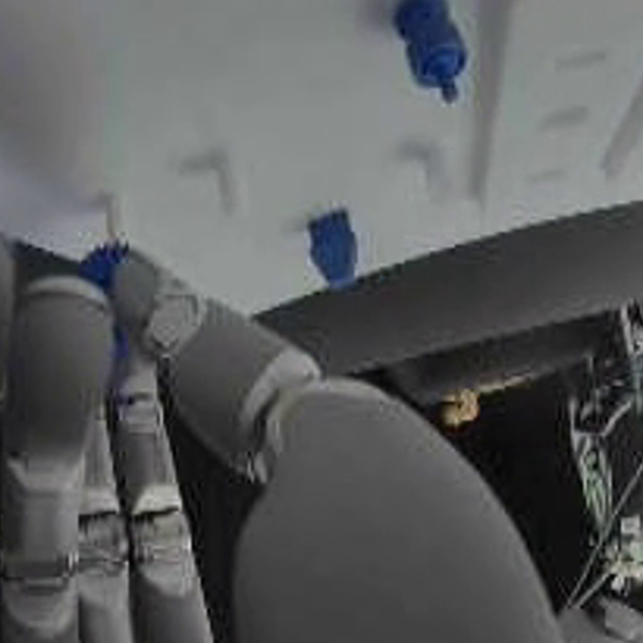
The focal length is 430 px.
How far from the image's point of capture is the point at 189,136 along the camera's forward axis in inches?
4.67

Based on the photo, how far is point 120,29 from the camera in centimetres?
8.0

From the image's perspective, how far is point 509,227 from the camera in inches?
9.10

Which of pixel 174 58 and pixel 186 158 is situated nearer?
pixel 174 58

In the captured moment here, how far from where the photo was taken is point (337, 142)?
14.0 cm

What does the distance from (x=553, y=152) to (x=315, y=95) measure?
3.97 inches

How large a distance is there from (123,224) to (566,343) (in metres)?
1.339

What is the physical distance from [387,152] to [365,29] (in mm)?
53

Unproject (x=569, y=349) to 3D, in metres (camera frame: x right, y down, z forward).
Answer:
(0.758, 0.032, 1.222)

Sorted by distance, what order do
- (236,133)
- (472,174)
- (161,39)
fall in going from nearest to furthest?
(161,39) → (236,133) → (472,174)

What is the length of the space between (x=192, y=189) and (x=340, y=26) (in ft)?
0.225

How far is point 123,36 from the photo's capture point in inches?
3.21

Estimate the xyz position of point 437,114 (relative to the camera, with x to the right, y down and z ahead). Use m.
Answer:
(0.039, -0.054, 0.136)

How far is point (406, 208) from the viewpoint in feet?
0.637

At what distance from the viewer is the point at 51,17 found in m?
0.069

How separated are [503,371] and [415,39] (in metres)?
1.357

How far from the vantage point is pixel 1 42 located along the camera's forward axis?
0.222ft

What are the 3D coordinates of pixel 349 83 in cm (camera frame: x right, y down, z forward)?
(1.0, -5.3, 11.6)

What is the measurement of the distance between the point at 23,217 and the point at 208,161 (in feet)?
0.208

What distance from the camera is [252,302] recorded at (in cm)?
26.0

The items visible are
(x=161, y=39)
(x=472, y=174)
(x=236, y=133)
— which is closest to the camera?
(x=161, y=39)

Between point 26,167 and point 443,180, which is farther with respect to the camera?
point 443,180
